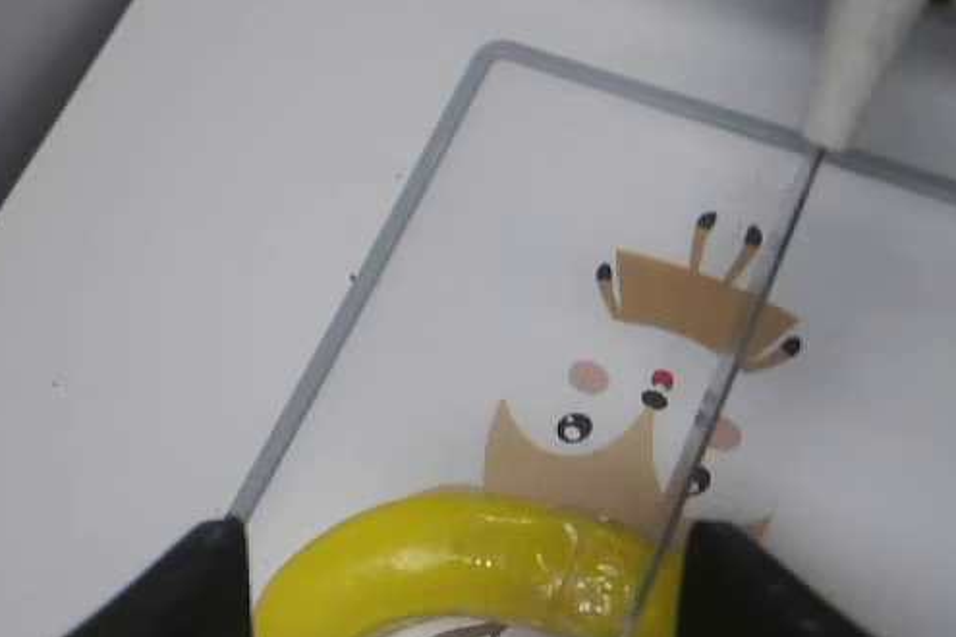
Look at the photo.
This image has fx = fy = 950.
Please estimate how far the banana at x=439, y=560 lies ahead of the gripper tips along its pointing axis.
The approach depth from the fingertips to the banana at x=439, y=560 is about 119 mm.
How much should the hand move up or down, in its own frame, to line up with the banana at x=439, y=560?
The TCP, moving up or down in gripper coordinates to center on the banana at x=439, y=560, needs to go 73 mm down.
